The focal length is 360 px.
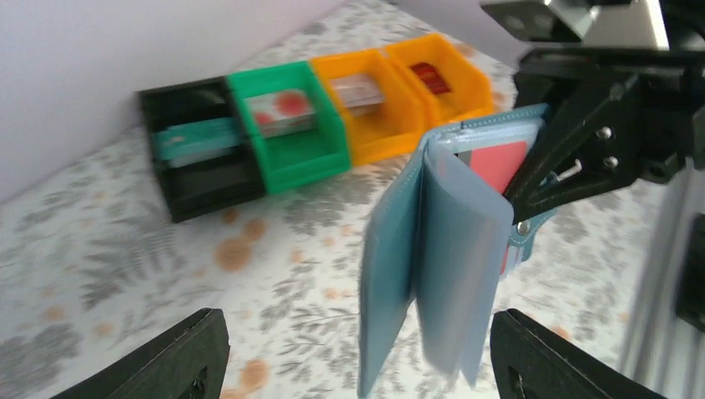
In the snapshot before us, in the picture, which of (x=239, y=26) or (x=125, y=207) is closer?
(x=125, y=207)

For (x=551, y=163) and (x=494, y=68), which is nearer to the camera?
(x=551, y=163)

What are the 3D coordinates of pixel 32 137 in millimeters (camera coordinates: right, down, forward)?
(-389, -74, 431)

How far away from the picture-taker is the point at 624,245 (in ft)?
1.71

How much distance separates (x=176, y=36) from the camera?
0.51 metres

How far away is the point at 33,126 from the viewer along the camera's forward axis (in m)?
0.42

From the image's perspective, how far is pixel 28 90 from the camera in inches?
15.71

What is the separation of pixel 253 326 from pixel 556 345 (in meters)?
0.38

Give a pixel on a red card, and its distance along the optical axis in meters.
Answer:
(499, 162), 0.184 meters

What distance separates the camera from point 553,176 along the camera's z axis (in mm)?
204

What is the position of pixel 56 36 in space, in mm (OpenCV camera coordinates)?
(-326, -177, 391)

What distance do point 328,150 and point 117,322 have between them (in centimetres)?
33.7

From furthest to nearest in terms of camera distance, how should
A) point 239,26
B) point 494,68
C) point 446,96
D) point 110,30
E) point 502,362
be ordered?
point 494,68
point 446,96
point 239,26
point 110,30
point 502,362

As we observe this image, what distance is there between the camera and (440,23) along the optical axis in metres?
0.82

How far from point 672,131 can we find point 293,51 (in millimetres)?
619

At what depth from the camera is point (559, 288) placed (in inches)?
18.59

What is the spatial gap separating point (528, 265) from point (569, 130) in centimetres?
35.8

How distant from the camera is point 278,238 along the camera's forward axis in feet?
1.52
